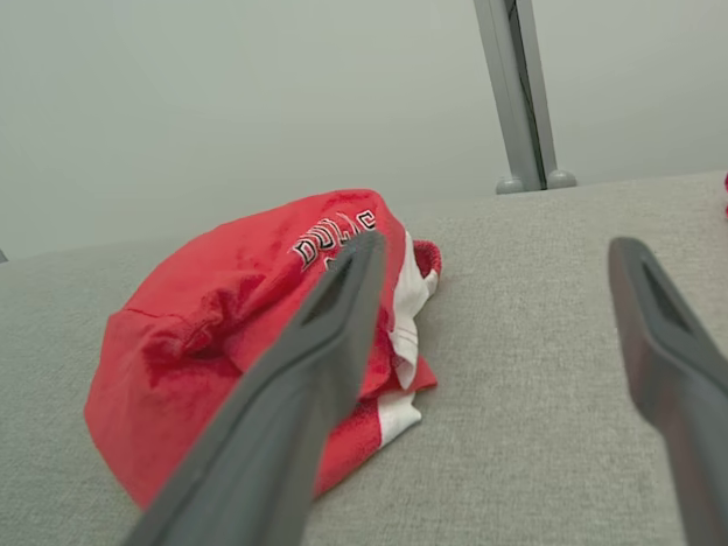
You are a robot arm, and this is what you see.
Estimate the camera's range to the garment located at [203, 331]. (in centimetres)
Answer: 25.0 centimetres
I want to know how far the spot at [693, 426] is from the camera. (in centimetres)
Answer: 6.3 centimetres
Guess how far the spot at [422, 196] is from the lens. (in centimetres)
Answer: 79.9 centimetres
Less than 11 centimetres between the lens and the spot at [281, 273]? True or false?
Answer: false
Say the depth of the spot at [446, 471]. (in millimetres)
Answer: 242 millimetres
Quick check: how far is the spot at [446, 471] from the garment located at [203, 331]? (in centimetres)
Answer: 11.3 centimetres
